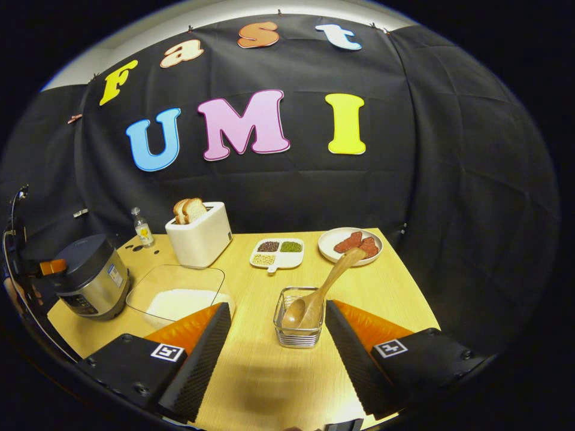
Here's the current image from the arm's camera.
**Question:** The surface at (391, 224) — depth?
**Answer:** Roughly 897 millimetres.

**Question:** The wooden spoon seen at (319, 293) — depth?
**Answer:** Roughly 284 millimetres.

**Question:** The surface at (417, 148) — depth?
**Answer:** Roughly 722 millimetres.

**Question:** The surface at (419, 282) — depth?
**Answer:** Roughly 745 millimetres.

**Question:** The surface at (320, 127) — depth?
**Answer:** Roughly 709 millimetres.

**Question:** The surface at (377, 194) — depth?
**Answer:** Roughly 827 millimetres.

